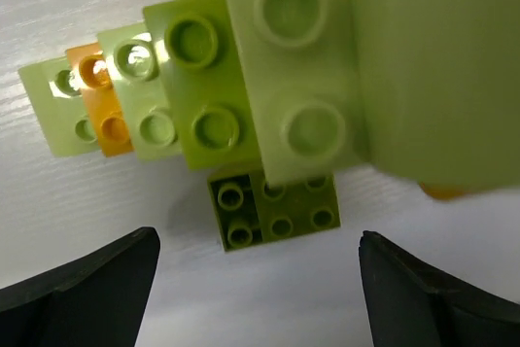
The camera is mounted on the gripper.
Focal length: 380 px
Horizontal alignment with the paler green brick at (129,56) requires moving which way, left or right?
left
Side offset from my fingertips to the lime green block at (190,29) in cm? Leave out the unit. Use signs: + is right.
-0.8
